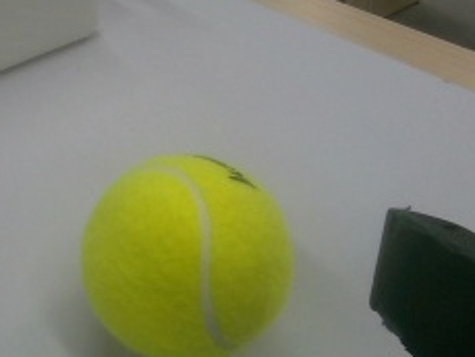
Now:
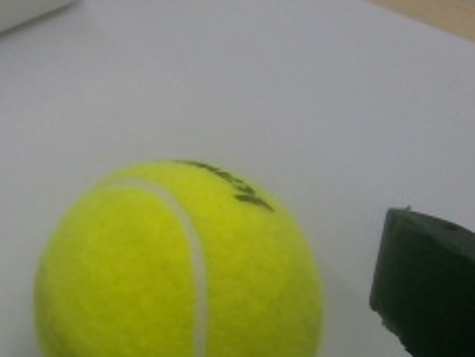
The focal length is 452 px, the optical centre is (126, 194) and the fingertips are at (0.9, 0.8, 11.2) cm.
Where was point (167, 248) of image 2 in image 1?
[182, 207]
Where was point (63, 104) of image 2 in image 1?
[84, 120]
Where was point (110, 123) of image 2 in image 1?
[126, 136]
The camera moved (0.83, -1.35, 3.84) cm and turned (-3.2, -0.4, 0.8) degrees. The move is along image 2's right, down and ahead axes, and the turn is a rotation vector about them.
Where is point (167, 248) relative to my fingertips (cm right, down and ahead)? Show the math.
Match in image 1: (182, 207)
Lens distortion: small
Without the rotation = (182, 207) rotated by (3.2, 0.4, -0.8) degrees = (185, 181)
Parallax in y = 181 - 248 = -67 px
Pixels from centre = 181 - 194 = -13 px
Depth = (focal length * move down - pixels from centre * move ahead) / parallax = (452 * (-1.35) - (-13) * 3.84) / (-67) = (-610.2 - (-49.92)) / (-67) = -560.28 / (-67) = 8.4 cm
Right of the camera = (x - centre x) * depth / focal length = (167 - 126) * 8.4 / 452 = 0.8 cm
Down from the camera = (y - centre y) * depth / focal length = (248 - 194) * 8.4 / 452 = 1.0 cm
Offset = (right, down, depth) - fingertips = (0.8, 1.0, 8.4) - (0.9, 0.8, 11.2) = (-0.1, 0.2, -2.8) cm
Between the fingers? maybe
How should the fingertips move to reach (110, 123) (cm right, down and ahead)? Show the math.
Match in image 1: (126, 136)
Lens distortion: small
Without the rotation = (126, 136) rotated by (3.2, 0.4, -0.8) degrees = (128, 110)
Parallax in x = 128 - 110 = 18 px
Pixels from centre = 128 - 126 = 2 px
Depth = (focal length * move right - pixels from centre * move ahead) / parallax = (452 * 0.83 - 2 * 3.84) / 18 = (375.16 - 7.68) / 18 = 367.48 / 18 = 20.4 cm
Right of the camera = (x - centre x) * depth / focal length = (110 - 126) * 20.4 / 452 = -0.7 cm
Down from the camera = (y - centre y) * depth / focal length = (123 - 194) * 20.4 / 452 = -3.2 cm
Offset = (right, down, depth) - fingertips = (-0.7, -3.2, 20.4) - (0.9, 0.8, 11.2) = (-1.6, -4.0, 9.2) cm
Between the fingers? no
